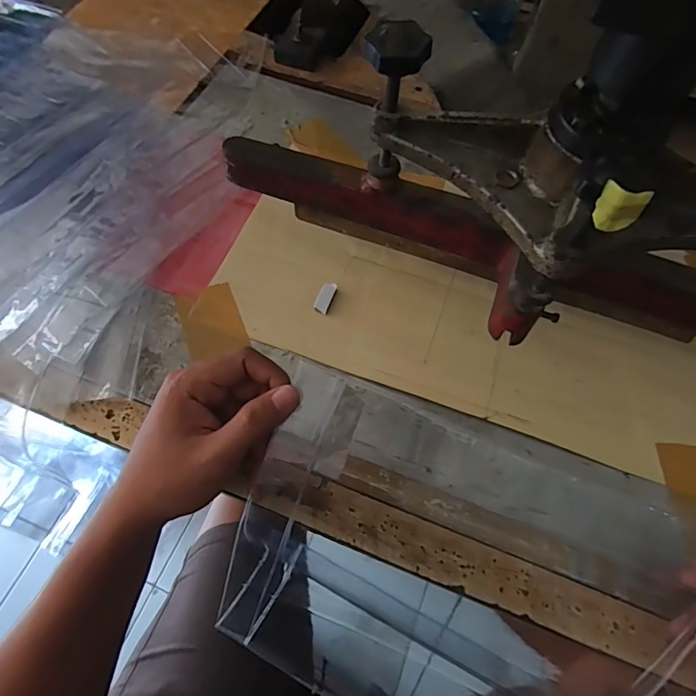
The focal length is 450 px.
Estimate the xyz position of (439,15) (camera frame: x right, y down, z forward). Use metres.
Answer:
(0.068, -0.245, 0.332)

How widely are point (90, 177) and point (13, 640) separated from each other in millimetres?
384

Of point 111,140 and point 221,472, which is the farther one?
point 111,140

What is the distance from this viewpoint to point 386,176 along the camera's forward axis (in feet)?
1.04

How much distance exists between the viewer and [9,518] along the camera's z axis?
1138 millimetres

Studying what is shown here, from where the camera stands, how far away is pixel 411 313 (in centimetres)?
38.9

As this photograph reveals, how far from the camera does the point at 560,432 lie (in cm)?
34.7

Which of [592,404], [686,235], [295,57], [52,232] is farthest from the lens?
[295,57]

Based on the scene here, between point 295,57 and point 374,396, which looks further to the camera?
point 295,57

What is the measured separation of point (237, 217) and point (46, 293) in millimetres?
173

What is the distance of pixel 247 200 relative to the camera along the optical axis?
0.44 metres

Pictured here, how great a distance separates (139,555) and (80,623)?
0.05m

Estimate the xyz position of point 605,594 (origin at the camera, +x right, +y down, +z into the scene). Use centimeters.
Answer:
(17.2, 16.5, 30.2)

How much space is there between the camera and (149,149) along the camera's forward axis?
46.5cm

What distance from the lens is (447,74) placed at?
1.030 feet

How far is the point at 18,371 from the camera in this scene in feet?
1.12

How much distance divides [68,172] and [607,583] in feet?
1.86

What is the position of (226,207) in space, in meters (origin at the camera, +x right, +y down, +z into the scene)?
(-0.117, -0.135, 0.434)

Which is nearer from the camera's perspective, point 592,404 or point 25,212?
point 592,404

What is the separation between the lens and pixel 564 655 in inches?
22.30

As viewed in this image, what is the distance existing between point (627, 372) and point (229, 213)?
0.38m

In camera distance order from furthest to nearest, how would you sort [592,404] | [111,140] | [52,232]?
[111,140], [52,232], [592,404]

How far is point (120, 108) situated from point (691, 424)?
62.0 centimetres
